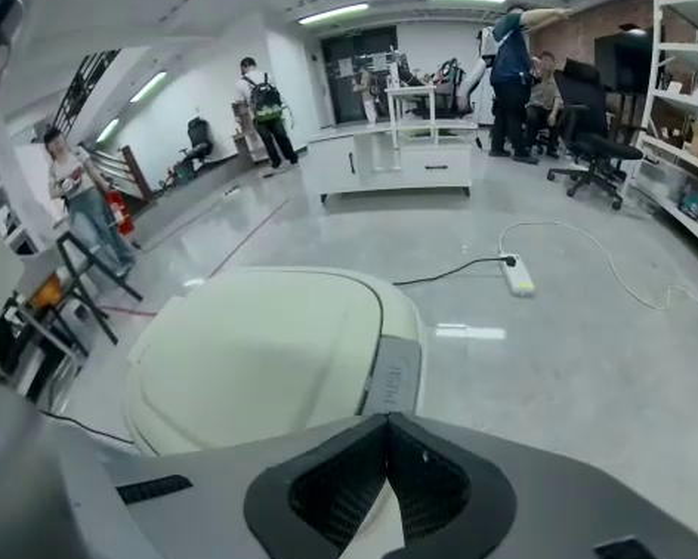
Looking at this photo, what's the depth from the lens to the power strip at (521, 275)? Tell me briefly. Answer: Maybe 625 mm.
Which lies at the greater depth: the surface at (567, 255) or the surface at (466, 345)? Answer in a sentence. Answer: The surface at (567, 255) is further.
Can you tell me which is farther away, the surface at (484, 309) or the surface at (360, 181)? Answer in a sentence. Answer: That's the surface at (360, 181).
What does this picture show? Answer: A gripper is near a pale, rounded bin-like object with a push lid in a bright indoor workspace, with people, shelves and office chairs in the background.
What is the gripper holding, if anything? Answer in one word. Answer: Nothing
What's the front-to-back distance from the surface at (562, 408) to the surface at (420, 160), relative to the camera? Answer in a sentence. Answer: The surface at (420, 160) is 863 mm farther back.
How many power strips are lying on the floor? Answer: Just one
